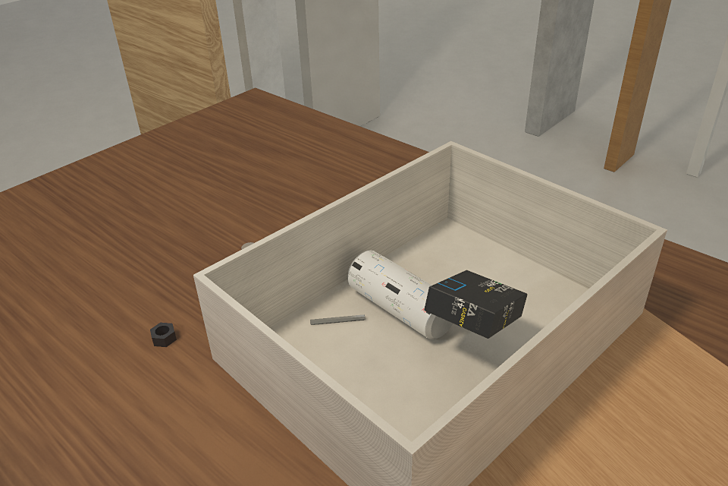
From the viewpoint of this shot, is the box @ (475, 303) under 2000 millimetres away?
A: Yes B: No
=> A: Yes
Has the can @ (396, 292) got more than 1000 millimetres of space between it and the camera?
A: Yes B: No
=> B: No
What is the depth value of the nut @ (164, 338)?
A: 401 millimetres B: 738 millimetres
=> B: 738 millimetres
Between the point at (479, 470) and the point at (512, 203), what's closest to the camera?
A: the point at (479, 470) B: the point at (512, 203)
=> A: the point at (479, 470)
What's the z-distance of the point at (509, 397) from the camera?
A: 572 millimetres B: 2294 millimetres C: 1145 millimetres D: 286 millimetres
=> A: 572 millimetres
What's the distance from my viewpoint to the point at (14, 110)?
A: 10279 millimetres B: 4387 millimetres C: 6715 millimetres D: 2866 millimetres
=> D: 2866 millimetres
